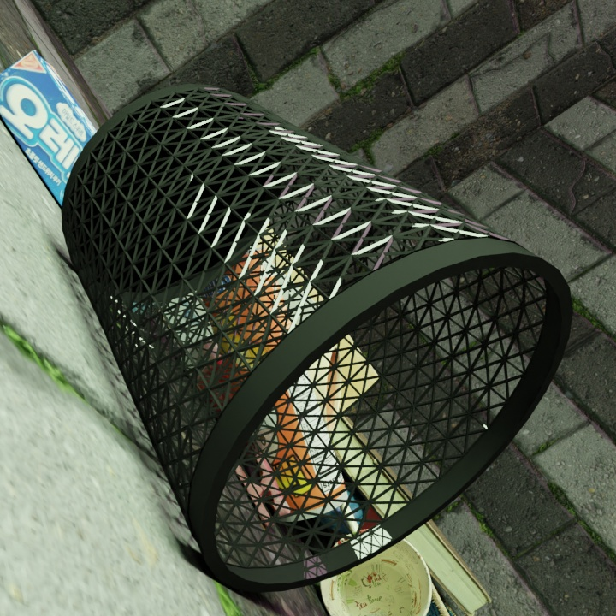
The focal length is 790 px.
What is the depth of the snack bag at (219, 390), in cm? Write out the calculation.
Edge pixels: (259, 344), (201, 430)
Actual span ≈ 9.2 cm
Span in the image = √((259 − 201)² + (430 − 344)²) = 104 px
Depth = focal length × actual span / span in the image = 790 × 9.2 / 104 = 69.9 cm
